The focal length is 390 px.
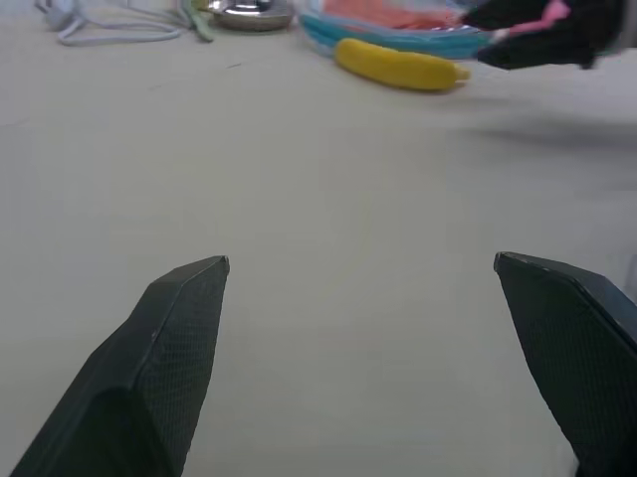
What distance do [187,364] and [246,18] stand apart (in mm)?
594

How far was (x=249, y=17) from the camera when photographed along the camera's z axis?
0.55m

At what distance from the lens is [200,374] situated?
0.254ft

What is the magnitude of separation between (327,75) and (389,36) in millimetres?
82

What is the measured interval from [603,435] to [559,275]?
0.03 metres

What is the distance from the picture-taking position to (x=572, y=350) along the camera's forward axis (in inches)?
2.77

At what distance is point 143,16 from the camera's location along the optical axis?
571 millimetres

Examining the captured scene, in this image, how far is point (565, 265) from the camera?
8.1cm

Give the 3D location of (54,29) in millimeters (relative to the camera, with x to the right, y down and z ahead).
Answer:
(-343, -274, 503)

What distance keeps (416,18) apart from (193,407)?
1.794ft

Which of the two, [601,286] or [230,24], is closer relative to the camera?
[601,286]

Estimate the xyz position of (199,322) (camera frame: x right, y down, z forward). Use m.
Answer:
(-0.024, 0.017, 0.079)

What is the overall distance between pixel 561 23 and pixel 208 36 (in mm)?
411

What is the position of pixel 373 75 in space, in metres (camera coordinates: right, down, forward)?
(0.060, -0.179, 0.425)

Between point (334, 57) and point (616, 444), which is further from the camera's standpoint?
point (334, 57)

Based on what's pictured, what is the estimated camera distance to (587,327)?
0.07 m

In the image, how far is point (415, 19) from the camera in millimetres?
494

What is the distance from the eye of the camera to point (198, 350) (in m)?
0.08

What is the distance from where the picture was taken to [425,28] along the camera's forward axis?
1.534 feet

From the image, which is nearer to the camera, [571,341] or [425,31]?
[571,341]

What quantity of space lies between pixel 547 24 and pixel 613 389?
0.36 metres
